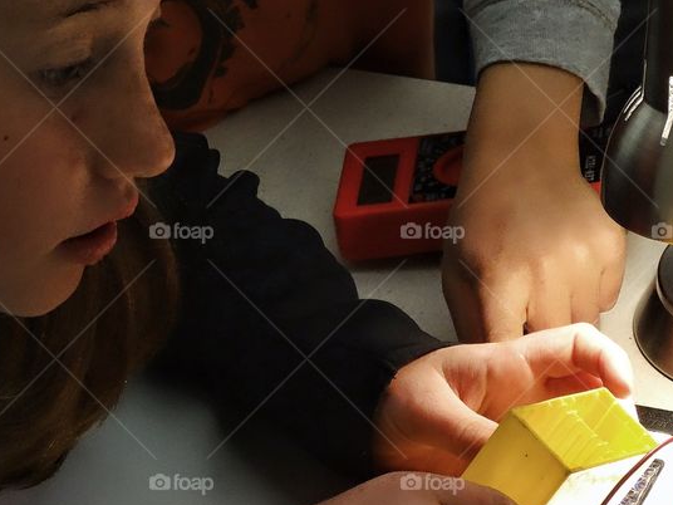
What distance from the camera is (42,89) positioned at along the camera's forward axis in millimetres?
873

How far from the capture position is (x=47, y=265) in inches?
38.5

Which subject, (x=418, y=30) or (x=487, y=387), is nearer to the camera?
(x=487, y=387)

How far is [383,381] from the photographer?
1.03 meters

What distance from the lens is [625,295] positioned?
1124mm

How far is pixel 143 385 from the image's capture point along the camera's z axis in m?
1.14

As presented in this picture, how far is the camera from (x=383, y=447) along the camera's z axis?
3.29 feet

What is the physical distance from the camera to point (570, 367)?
38.6 inches

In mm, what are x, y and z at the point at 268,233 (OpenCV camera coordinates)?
(-64, -18, 1203)

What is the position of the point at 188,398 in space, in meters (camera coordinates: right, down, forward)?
(-0.13, 0.13, 1.12)

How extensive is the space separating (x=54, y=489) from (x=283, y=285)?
0.27m

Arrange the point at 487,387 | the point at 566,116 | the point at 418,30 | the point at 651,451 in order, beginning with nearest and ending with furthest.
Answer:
the point at 651,451 < the point at 487,387 < the point at 566,116 < the point at 418,30

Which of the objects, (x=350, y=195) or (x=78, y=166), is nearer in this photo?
(x=78, y=166)

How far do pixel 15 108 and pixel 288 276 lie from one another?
36 cm

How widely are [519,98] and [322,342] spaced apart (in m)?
0.31

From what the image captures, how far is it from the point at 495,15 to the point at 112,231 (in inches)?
19.0

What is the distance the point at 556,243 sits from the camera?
1088mm

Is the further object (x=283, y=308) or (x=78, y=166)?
(x=283, y=308)

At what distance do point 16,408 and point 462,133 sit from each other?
0.51 m

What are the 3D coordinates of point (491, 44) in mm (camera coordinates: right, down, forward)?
(154, -206, 1258)

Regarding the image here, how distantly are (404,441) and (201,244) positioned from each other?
0.33 m

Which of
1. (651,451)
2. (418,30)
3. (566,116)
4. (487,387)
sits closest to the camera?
(651,451)

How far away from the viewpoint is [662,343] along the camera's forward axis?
105cm
